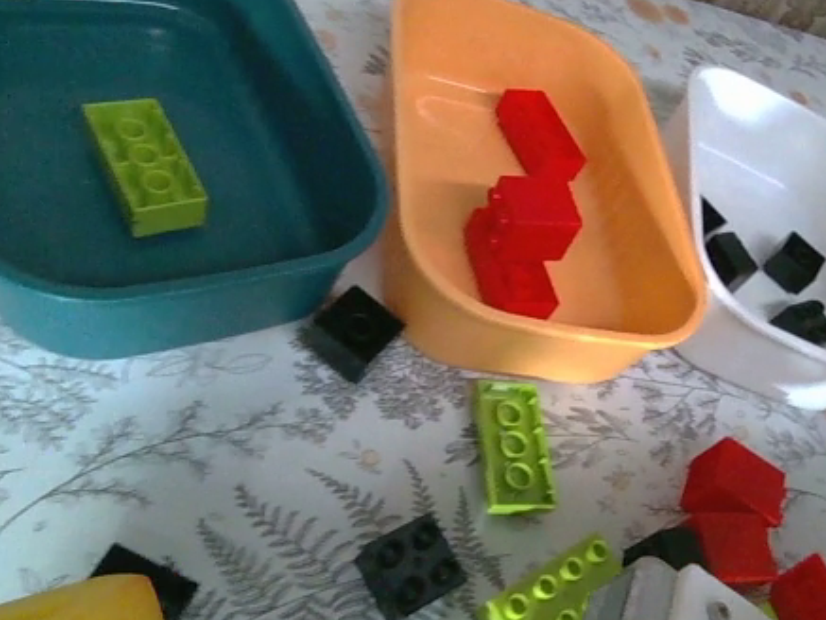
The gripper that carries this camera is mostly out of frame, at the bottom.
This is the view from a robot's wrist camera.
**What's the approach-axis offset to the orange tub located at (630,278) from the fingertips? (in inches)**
13.0 in

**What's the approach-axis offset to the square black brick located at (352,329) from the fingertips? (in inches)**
9.0 in

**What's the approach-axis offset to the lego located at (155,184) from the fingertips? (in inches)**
10.1 in

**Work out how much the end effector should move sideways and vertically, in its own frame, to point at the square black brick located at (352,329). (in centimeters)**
left by 7.4 cm / down by 7.0 cm

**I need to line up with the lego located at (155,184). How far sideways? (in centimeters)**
left by 16.4 cm

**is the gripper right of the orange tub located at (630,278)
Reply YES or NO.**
NO

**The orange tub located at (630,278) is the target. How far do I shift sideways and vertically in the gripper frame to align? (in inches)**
right by 2.6 in / down by 3.4 in

